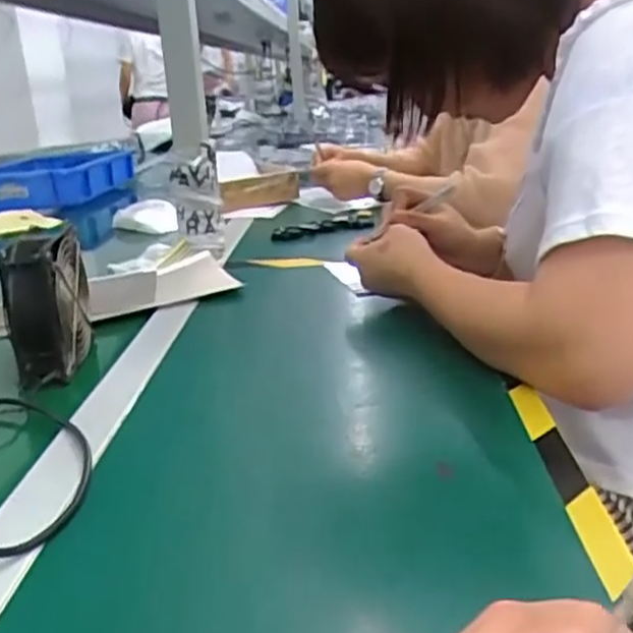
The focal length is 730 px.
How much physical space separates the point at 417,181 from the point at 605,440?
74.5 centimetres

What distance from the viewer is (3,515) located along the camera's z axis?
0.439 metres

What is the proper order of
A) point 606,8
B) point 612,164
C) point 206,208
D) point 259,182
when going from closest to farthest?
1. point 612,164
2. point 606,8
3. point 206,208
4. point 259,182

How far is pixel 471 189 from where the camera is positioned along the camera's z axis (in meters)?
1.166

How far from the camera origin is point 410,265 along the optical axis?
69.7cm

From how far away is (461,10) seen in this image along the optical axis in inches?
21.81

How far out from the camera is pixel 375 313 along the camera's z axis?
797mm

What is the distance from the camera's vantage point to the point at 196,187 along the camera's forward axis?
0.935 meters

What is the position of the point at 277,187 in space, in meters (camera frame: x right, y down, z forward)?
(-0.078, -0.256, 1.450)

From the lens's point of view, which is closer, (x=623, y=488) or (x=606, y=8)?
(x=606, y=8)

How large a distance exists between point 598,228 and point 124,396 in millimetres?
523

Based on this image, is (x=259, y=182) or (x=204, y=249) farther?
(x=259, y=182)

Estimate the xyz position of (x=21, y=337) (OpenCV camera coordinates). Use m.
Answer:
(-0.255, 0.018, 0.627)

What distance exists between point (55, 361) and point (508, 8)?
48.1 centimetres

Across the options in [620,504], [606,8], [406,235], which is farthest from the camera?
[406,235]

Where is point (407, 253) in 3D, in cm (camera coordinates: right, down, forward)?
(8.8, -6.0, 70.4)

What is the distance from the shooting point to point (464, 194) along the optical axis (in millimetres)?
1169

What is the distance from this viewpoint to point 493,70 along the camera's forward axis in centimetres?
68.8

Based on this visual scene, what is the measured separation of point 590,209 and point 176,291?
1.878 feet

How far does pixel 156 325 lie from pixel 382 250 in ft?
0.877

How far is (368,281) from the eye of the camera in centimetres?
76.6

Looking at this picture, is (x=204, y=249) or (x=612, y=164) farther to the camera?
(x=204, y=249)

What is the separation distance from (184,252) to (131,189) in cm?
102.3
